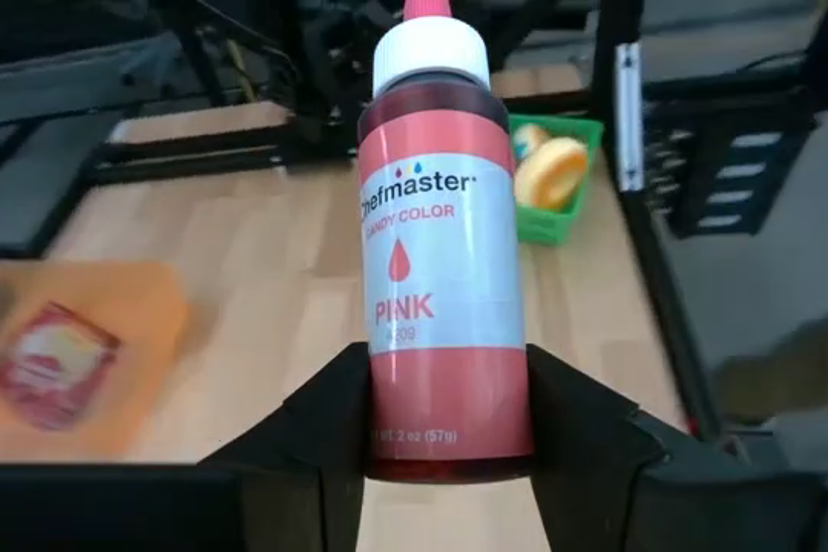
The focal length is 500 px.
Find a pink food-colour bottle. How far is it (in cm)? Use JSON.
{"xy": [437, 262], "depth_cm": 8.9}
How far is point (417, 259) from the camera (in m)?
0.09
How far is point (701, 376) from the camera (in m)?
0.40
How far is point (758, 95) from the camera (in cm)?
58.8
